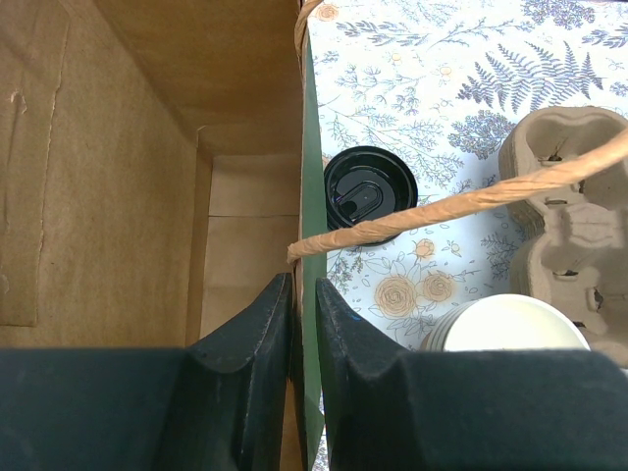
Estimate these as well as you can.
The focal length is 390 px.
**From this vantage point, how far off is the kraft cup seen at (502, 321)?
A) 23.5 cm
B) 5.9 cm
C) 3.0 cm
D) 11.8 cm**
A

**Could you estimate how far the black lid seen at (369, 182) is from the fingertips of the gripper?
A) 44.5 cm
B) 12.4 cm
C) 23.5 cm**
C

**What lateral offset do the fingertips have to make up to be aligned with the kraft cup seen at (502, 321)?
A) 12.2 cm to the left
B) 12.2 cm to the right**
B

